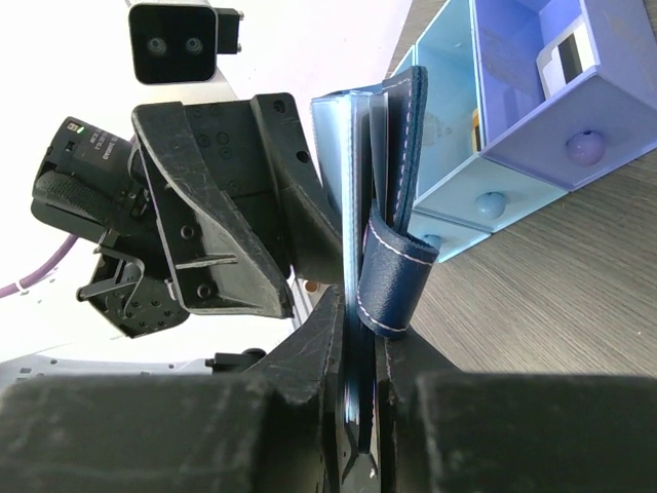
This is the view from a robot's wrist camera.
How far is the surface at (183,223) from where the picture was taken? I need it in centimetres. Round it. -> 22 cm.
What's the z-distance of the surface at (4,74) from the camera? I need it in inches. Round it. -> 24 in.
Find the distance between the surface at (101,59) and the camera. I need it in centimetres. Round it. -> 62 cm.
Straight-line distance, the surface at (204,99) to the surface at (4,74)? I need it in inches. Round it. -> 20 in.
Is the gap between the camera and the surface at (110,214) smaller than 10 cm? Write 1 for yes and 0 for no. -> 0
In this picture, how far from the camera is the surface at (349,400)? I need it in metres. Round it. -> 0.10 m.
